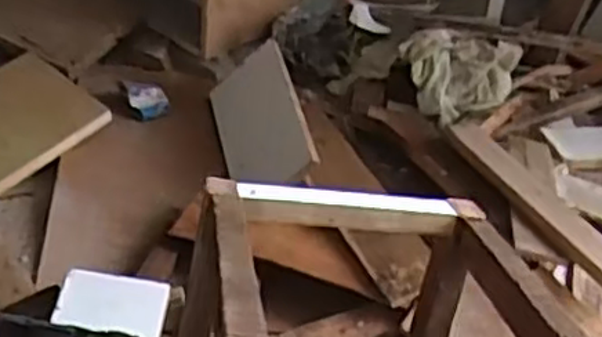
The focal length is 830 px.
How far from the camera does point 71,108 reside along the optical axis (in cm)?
121.0

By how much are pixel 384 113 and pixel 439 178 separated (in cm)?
16.1

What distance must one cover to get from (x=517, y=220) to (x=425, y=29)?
0.379 metres

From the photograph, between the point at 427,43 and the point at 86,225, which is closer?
the point at 86,225

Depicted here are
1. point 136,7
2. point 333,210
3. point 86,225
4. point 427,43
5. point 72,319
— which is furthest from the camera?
point 136,7

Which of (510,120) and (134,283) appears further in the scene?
(510,120)

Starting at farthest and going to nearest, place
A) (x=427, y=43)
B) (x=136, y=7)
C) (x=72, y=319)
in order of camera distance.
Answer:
(x=136, y=7) > (x=427, y=43) > (x=72, y=319)

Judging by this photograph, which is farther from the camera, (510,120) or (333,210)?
(510,120)

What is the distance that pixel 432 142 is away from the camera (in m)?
1.192

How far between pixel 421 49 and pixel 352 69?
139 millimetres

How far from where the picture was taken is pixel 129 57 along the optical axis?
1370 millimetres

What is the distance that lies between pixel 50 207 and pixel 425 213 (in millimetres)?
624

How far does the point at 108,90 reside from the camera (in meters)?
1.264

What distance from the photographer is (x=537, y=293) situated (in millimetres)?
527

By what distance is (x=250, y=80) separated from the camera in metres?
1.263

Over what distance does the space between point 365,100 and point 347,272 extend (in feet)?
1.394

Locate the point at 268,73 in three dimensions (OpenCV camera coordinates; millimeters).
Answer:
(-48, -139, 1238)

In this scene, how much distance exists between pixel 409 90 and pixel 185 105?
0.351m

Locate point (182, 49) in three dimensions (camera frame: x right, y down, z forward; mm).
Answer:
(-200, -202, 1409)

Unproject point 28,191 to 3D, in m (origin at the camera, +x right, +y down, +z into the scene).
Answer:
(-0.369, 0.030, 1.104)

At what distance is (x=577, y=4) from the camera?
1.365m

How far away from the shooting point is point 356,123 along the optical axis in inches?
49.91

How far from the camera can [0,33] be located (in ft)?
4.533
